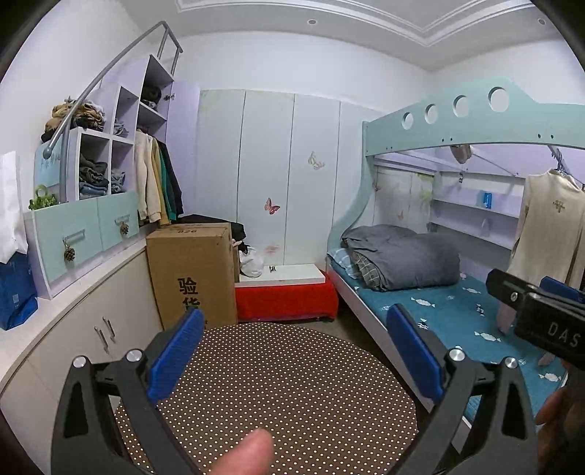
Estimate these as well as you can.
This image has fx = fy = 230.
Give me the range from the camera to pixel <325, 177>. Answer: 1.80 metres
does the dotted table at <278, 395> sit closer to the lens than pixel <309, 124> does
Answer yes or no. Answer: Yes
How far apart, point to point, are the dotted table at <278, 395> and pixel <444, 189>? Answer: 2.35 metres
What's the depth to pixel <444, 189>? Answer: 1.89 metres
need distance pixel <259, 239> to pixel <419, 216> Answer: 1.62 metres
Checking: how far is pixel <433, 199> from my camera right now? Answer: 2.01 metres
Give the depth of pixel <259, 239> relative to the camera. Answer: 1.85 metres
